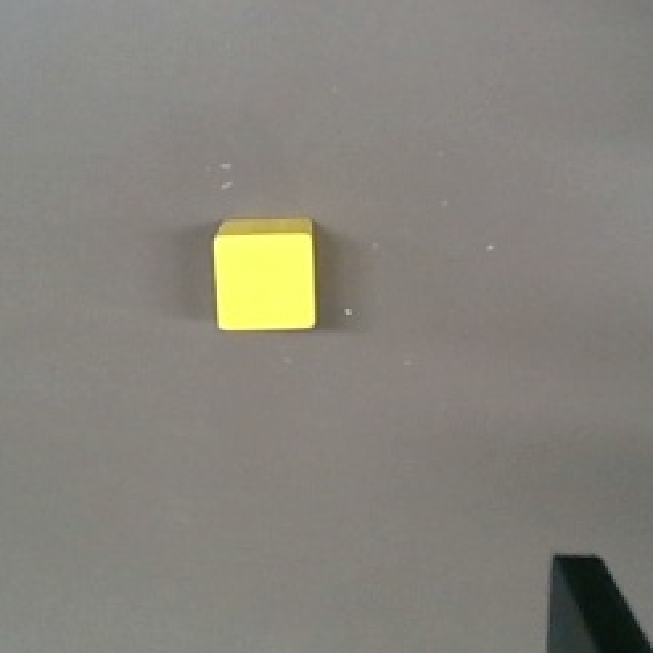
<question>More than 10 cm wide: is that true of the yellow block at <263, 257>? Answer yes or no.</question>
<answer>No</answer>
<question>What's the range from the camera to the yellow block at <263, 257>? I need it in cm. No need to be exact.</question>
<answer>51</answer>
